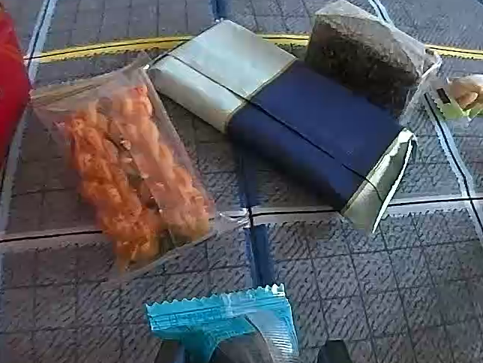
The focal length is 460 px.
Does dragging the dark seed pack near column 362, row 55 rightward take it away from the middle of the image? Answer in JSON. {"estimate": "yes"}
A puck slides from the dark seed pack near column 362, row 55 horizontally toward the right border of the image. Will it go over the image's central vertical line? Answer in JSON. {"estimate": "no"}
